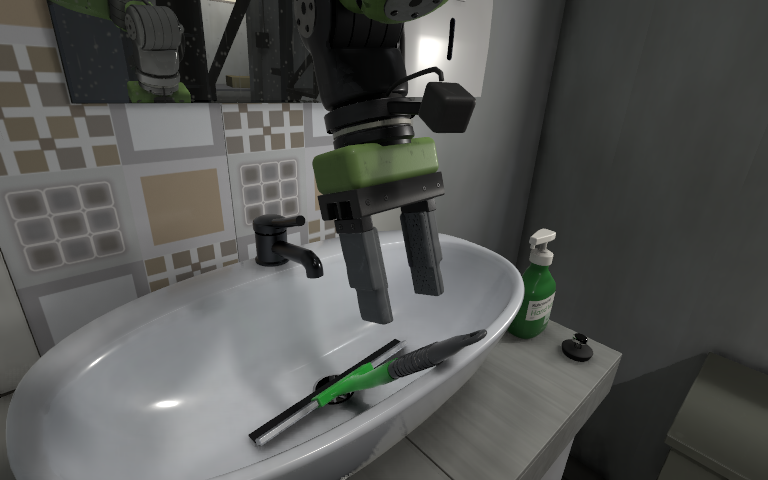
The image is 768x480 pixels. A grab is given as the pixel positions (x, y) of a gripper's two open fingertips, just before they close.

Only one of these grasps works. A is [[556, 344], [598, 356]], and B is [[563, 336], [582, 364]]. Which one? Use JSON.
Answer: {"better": "A", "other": "blocked"}

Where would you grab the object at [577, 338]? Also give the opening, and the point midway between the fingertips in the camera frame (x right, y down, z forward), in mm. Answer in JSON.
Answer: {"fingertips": [[554, 343], [600, 359]], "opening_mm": 61, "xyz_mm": [277, 159, 561]}

